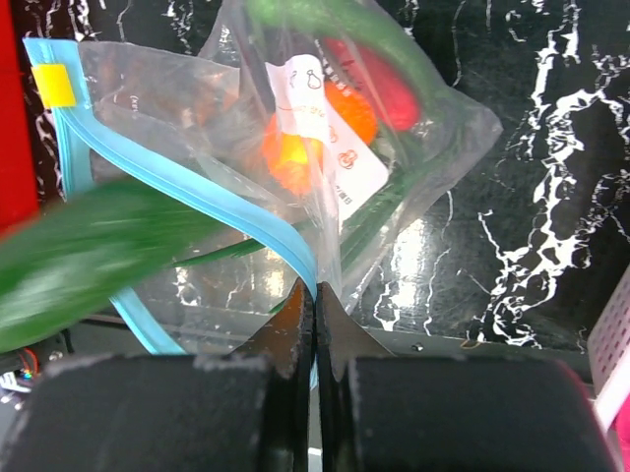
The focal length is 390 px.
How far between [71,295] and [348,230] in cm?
21.6

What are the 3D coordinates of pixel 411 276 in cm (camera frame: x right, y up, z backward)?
(8.4, -3.3, -34.8)

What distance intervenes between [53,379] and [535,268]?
1.158ft

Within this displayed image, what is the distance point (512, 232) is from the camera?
316 mm

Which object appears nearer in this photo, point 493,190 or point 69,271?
point 69,271

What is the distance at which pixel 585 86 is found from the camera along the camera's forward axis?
0.27 metres

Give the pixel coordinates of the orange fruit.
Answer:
(295, 147)

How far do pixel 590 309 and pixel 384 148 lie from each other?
0.22 meters

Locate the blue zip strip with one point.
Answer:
[197,177]

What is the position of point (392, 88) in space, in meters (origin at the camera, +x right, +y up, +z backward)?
(0.057, 0.117, -0.297)

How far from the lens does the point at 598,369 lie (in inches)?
10.93

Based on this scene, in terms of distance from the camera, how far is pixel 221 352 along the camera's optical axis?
1.393 feet

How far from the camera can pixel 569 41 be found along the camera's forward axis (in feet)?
0.88

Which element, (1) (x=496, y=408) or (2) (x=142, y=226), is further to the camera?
(2) (x=142, y=226)

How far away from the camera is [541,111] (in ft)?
0.93

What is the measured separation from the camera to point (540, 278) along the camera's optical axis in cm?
32.2

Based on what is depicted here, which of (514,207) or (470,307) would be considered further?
(470,307)

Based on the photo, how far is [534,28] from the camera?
270 millimetres

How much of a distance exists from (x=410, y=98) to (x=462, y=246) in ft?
0.43
